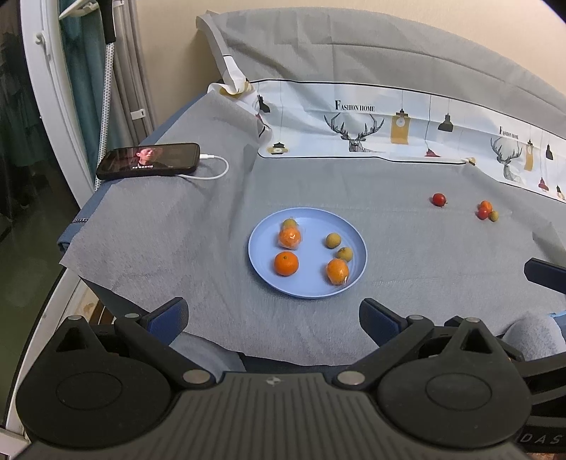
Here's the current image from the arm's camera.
Teleop here, how wide is the bare mandarin so I can set the jaws? No need to be exact. Answer: 4 centimeters
Please compare the red cherry tomato and the phone and say which is nearer to the camera. Answer: the phone
Please report the distance between the lens and the bare mandarin. No need to be exact. Answer: 40 centimeters
Taking depth into account, what's the distance between the small green fruit @ [289, 223] and the printed deer-pattern sheet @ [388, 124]? No need to be exact. Answer: 53 centimeters
